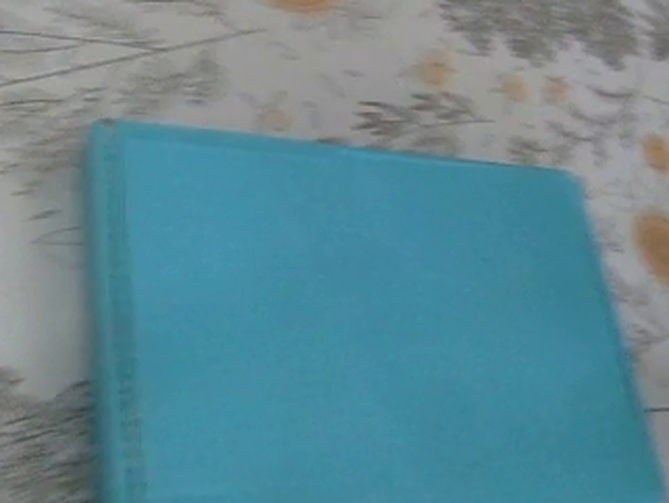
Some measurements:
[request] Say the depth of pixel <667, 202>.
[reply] 0.416 m
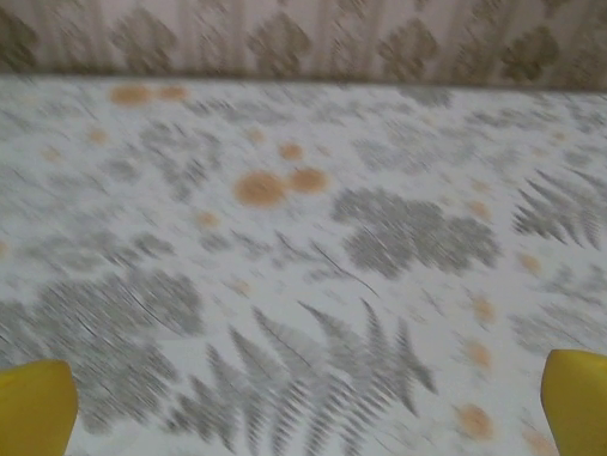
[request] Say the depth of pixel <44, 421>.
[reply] 0.087 m
